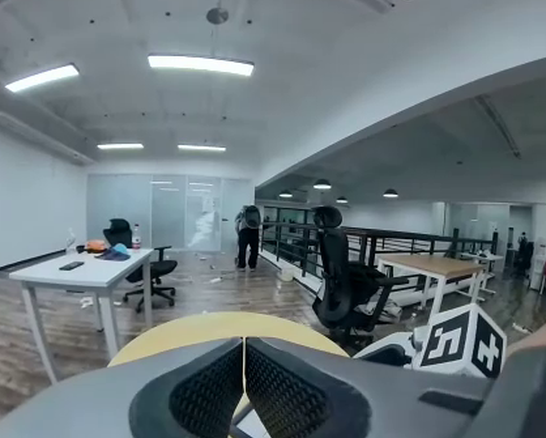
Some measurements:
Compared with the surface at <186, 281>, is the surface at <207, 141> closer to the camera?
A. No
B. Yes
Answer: A. No
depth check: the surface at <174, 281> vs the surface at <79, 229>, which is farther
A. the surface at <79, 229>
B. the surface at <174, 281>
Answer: A. the surface at <79, 229>
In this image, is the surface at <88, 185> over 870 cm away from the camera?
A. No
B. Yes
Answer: A. No
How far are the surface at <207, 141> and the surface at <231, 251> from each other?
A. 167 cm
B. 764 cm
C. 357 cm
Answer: C. 357 cm
